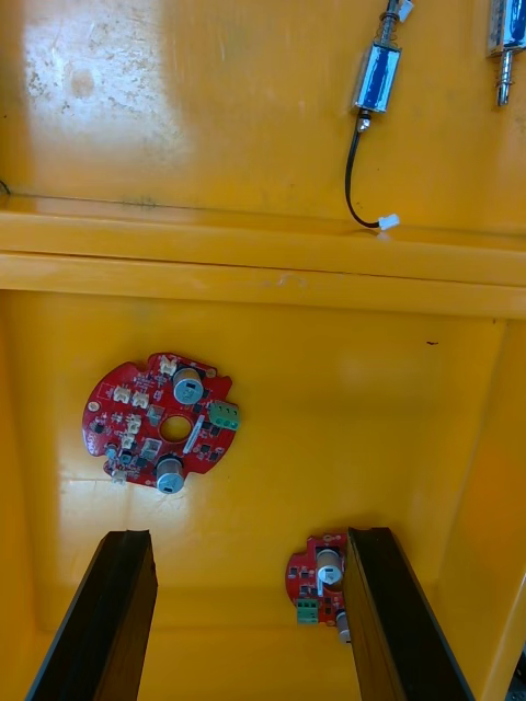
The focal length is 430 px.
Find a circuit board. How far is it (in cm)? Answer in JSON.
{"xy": [126, 417], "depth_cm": 25.2}
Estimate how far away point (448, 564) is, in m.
0.32
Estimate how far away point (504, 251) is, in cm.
18.5
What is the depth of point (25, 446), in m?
0.27
